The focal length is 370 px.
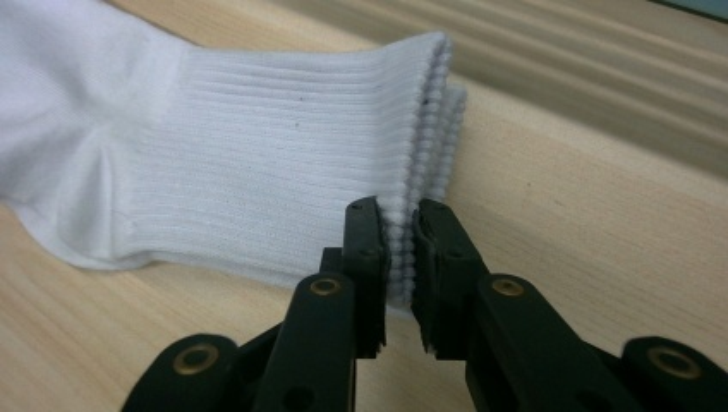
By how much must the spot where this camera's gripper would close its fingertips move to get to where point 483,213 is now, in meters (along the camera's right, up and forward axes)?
(0.029, 0.004, 0.005)

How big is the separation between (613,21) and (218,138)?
0.433 ft

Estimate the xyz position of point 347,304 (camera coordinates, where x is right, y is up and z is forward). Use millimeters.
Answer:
(-3, -17, 64)

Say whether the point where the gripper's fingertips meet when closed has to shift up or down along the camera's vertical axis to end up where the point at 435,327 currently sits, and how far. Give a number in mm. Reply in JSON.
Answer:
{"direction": "down", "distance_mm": 18}

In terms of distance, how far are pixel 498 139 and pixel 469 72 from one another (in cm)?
2.5

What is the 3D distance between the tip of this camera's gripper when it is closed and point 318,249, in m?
0.03

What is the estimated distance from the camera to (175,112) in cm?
12.7

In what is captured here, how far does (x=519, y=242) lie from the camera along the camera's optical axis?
114mm

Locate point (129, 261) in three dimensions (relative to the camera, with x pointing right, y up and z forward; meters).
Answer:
(-0.086, -0.021, 0.137)

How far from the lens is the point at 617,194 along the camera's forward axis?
4.39 inches

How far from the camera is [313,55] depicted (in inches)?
4.41

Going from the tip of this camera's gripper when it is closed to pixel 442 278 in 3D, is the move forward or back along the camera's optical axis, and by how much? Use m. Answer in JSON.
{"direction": "back", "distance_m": 0.039}

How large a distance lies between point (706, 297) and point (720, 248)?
0.01 metres

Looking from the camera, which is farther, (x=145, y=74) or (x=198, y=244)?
(x=145, y=74)

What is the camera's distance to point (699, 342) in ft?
0.34

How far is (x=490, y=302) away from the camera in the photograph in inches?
2.56

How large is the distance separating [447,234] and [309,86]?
6.0 cm

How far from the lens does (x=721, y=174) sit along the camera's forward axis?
0.352ft

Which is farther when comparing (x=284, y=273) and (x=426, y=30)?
(x=426, y=30)

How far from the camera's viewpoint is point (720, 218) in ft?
0.35

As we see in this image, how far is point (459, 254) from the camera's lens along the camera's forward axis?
0.244ft

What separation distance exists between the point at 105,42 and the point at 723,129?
0.693 ft

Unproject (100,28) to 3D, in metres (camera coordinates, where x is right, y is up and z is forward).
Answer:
(-0.103, 0.069, 0.145)
